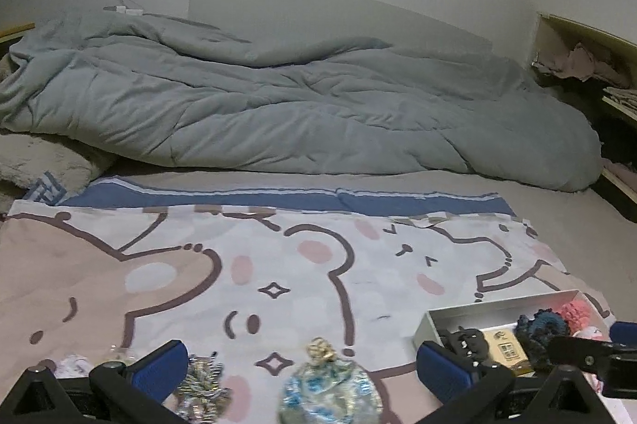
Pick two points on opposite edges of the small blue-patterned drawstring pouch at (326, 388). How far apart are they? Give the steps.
Physical size ~ 8.6 cm
Opposite edges: (283, 389), (376, 387)
Size in pixels = sqrt((376 - 283)**2 + (389 - 387)**2) = 93 px
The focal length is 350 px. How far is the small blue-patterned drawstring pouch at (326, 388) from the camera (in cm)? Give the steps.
Distance from the camera = focal length * physical size / size in pixels = 350 * 8.6 / 93 = 32.4 cm
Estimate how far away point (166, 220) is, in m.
0.47
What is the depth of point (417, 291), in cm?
45.8
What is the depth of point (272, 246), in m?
0.48
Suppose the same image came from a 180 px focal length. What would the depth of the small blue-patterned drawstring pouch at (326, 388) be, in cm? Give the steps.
Distance from the camera = focal length * physical size / size in pixels = 180 * 8.6 / 93 = 16.6 cm
